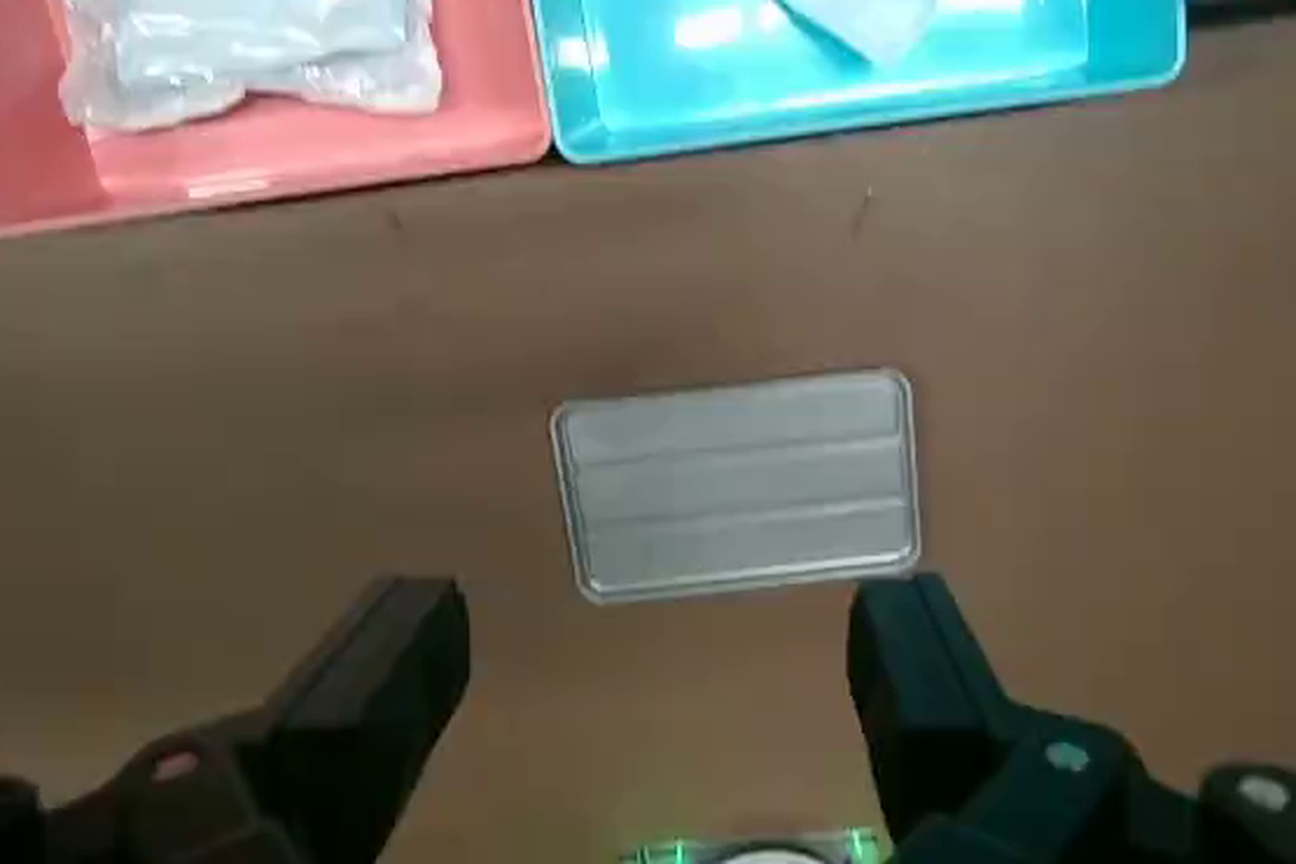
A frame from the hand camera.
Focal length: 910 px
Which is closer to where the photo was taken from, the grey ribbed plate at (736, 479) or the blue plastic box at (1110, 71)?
the blue plastic box
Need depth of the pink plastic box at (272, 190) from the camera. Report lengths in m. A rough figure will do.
about 0.49 metres
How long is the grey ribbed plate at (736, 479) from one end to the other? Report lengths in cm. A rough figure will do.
about 24 centimetres
